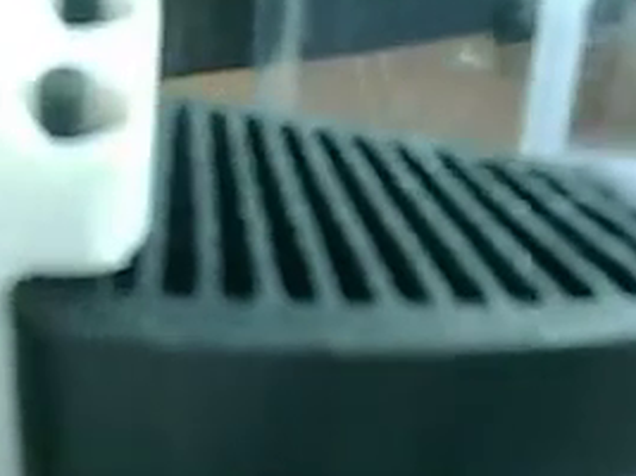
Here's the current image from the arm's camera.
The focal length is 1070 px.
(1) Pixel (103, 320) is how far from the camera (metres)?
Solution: 0.054 metres.
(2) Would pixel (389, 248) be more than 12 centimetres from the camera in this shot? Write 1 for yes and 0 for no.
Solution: 0
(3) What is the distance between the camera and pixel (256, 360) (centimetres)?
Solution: 5.5 centimetres.
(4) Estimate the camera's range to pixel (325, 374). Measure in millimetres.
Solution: 56 millimetres.
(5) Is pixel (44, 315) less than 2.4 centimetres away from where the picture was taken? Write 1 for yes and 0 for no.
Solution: 0
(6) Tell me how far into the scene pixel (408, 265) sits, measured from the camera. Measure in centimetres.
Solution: 6.2 centimetres.
